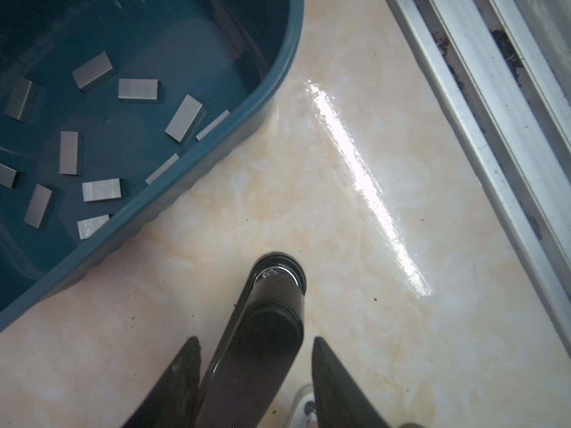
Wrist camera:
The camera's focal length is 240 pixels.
I'd like the distance from the camera to the surface at (506,113). (Unit: m) A rough figure will do. Digits only. -> 0.17
What's the distance from my viewpoint to the surface at (382,100), in m? A rough figure will do. Digits only. -> 0.16
How far off is the surface at (311,317) from whoever took this picture, in m? A rough figure will do. Digits only. -> 0.16
So how far away from us is the surface at (479,173) in this picture, in m? A rough figure will do. Digits only. -> 0.17
Work out how far the surface at (311,317) is from the surface at (382,100). (Unit: m) A rough figure will do. Digits only. -> 0.14
